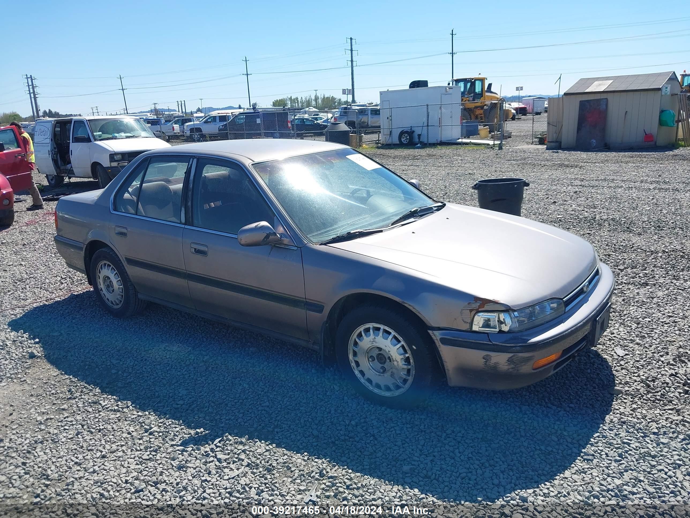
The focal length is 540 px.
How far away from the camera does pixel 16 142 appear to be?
40.8 ft

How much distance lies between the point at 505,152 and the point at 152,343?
17.8 meters

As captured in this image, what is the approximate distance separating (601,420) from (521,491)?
2.93 ft

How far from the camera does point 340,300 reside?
3.59 meters

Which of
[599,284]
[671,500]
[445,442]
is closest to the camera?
[671,500]

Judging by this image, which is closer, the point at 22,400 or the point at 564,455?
the point at 564,455

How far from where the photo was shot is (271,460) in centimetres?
316

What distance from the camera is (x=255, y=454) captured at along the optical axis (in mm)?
3221

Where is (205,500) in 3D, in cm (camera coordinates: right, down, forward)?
(-74, 128, 288)

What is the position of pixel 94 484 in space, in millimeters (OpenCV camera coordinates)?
(-1406, 1267, 3057)

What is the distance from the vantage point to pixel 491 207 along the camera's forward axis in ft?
23.0

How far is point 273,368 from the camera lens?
4.26 m

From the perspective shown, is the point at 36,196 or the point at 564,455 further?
the point at 36,196

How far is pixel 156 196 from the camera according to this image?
15.8 ft

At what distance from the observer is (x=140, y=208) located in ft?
16.1

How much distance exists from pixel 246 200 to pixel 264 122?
25.7 metres

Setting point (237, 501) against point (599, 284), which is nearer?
point (237, 501)

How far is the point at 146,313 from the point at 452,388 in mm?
3224

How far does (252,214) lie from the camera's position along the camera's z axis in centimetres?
407

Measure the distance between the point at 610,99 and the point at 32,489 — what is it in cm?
2144

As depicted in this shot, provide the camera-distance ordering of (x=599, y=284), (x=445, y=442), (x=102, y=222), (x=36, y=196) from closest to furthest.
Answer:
(x=445, y=442) → (x=599, y=284) → (x=102, y=222) → (x=36, y=196)

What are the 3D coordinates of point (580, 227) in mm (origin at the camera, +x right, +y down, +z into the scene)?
(3480, -460, 8023)

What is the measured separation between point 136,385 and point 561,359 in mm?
3022
